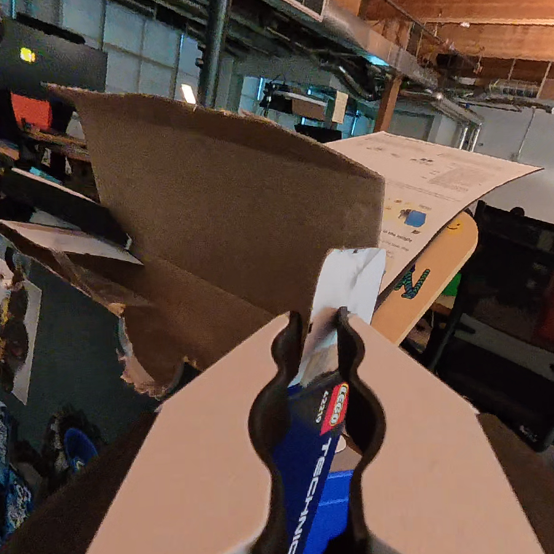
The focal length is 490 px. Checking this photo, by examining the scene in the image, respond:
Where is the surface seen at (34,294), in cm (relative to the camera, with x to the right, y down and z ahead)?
(-9.7, 1.0, 21.2)

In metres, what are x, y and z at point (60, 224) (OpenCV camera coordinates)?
(-0.118, -0.025, 0.298)

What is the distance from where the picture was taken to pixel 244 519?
0.068 m

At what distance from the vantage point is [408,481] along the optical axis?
0.242ft

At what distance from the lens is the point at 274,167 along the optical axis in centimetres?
19.0

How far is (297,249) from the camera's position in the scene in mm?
189

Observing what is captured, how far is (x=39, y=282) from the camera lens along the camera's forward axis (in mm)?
210

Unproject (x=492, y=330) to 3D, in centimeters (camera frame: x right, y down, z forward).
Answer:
(70.6, 18.1, 154.4)

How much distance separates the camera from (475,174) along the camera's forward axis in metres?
0.666

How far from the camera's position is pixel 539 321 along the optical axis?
54.99 inches

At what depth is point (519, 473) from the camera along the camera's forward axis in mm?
74

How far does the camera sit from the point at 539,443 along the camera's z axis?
4.435ft
